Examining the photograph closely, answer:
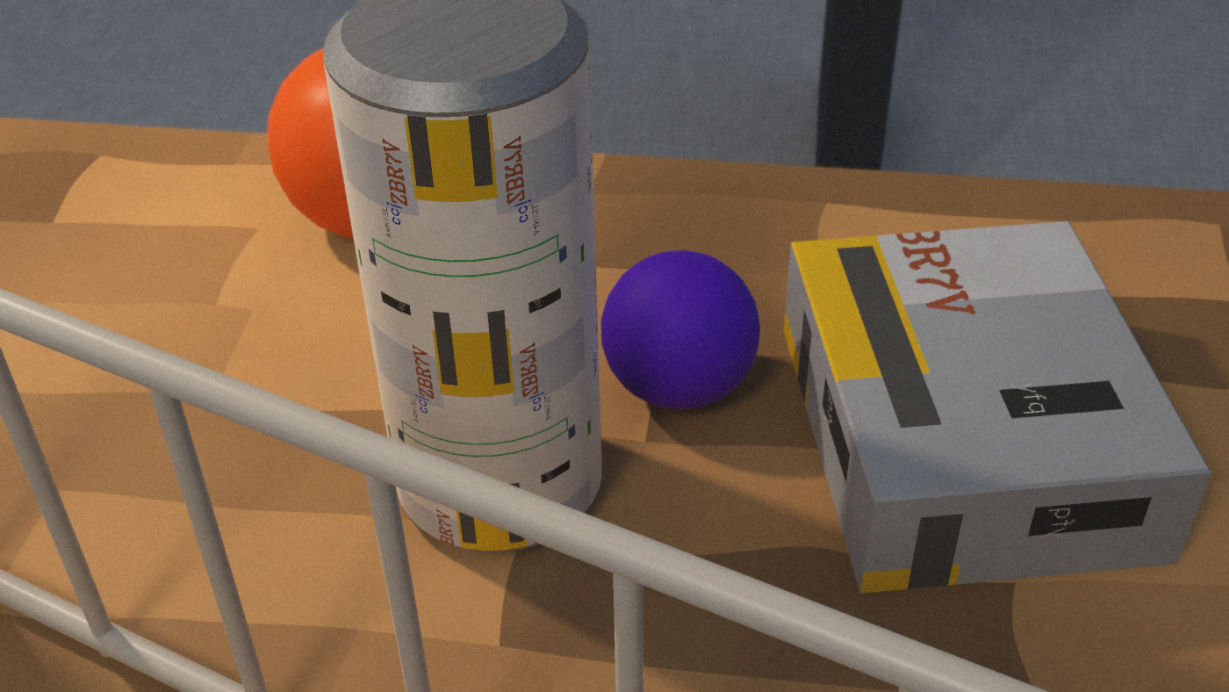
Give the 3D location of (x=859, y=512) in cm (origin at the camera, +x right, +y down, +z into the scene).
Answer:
(5.8, 3.9, 33.8)

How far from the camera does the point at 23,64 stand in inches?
84.87

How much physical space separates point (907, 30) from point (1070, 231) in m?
1.878

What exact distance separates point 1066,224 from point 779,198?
0.100 meters

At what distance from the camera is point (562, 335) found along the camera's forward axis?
0.316 metres

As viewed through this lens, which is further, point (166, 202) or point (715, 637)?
point (166, 202)

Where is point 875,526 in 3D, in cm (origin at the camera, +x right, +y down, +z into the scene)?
(6.0, 4.1, 32.9)

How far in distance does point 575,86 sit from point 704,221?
0.592ft

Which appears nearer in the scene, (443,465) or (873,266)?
(443,465)

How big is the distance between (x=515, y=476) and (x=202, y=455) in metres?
0.100

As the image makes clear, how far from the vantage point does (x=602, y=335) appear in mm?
382

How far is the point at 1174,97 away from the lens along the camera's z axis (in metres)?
2.039

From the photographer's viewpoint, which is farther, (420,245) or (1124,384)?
(1124,384)

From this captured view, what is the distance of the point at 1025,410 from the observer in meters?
0.344

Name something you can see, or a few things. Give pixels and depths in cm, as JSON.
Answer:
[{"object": "ball", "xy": [680, 329], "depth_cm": 36.5}, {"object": "can", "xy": [476, 240], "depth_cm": 28.8}]

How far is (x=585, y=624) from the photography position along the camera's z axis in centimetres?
34.0

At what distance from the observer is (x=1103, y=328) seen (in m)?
0.365

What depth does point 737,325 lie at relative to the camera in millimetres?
370
